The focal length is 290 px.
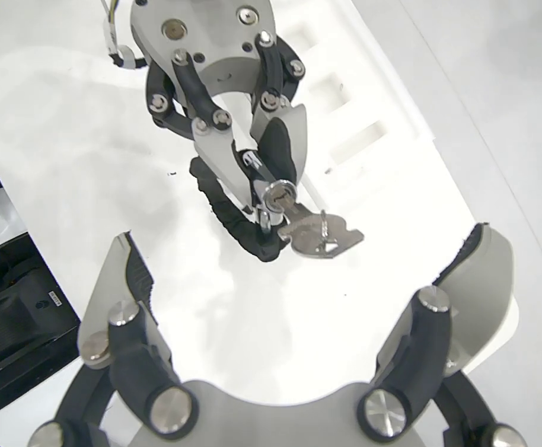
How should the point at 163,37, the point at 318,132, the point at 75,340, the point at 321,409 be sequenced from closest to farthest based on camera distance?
the point at 321,409, the point at 163,37, the point at 318,132, the point at 75,340

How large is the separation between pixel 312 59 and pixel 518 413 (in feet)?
5.44

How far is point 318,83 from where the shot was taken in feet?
1.34

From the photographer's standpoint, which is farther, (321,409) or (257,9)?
(257,9)

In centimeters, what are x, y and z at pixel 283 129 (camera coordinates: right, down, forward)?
(0.5, -4.7, 14.2)

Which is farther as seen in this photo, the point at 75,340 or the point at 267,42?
the point at 75,340

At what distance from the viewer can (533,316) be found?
3.684 feet

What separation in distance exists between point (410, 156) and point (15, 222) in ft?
2.65

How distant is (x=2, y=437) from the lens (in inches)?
24.25

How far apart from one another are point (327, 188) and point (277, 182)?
0.27 m

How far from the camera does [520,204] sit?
1.12 m

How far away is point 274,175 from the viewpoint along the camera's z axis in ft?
0.52

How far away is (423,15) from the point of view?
1.09 meters

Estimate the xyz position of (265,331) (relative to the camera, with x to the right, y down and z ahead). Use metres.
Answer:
(-0.011, 0.160, 0.423)

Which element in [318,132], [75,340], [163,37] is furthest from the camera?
[75,340]

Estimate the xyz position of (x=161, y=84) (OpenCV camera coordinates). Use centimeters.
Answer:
(-5.6, -7.0, 14.2)

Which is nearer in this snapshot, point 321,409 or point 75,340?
point 321,409

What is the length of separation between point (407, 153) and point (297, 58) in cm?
31.2

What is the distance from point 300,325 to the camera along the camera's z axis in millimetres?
427

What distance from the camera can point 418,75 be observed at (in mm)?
1089

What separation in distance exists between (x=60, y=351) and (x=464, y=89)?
163.3 centimetres

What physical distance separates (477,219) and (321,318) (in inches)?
41.36

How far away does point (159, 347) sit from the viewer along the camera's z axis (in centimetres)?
8.1
